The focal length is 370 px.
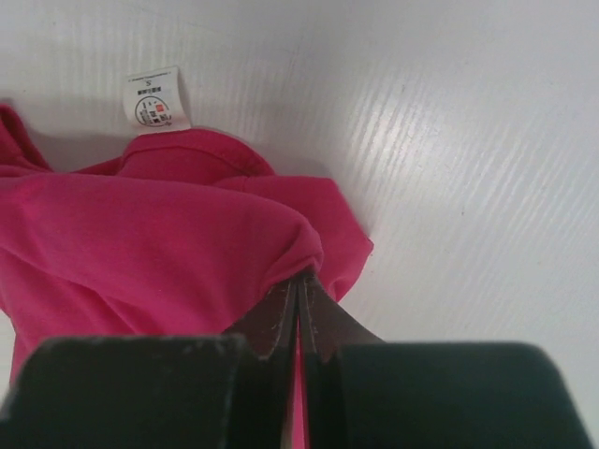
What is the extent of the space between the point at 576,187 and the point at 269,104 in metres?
0.15

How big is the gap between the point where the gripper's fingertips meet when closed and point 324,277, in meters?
0.03

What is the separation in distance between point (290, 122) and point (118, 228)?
3.41 inches

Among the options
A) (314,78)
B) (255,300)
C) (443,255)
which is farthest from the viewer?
(443,255)

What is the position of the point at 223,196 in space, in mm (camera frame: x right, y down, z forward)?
(-29, -12, 137)

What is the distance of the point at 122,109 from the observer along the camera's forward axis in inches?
6.62

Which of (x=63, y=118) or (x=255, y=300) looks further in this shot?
(x=63, y=118)

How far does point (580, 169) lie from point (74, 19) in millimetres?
239

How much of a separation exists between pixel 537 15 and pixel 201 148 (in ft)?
0.49

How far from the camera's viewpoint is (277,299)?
10.3 cm

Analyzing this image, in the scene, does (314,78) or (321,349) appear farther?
(314,78)

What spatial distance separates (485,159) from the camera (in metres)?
0.17

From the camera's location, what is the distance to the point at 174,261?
137 mm

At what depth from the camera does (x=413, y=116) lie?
165 millimetres

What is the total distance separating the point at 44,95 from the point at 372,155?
0.15 meters

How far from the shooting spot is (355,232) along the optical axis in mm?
178

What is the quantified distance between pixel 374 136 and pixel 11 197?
151 millimetres

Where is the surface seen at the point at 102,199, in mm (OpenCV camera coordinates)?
(-75, -11, 137)

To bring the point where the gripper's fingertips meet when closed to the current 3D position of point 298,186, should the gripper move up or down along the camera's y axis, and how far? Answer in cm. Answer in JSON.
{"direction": "up", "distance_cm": 3.7}

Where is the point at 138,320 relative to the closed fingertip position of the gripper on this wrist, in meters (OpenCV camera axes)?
(-0.069, 0.022, 0.008)

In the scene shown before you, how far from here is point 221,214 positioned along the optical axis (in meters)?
0.14

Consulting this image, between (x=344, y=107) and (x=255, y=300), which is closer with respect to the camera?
(x=255, y=300)

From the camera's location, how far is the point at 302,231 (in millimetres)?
133

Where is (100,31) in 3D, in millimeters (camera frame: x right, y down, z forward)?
(-85, -84, 154)

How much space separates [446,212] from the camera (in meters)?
0.19

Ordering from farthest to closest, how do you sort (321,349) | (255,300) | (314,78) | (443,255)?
(443,255)
(314,78)
(255,300)
(321,349)

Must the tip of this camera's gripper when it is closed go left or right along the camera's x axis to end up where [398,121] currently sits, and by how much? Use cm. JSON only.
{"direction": "right", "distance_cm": 4.6}
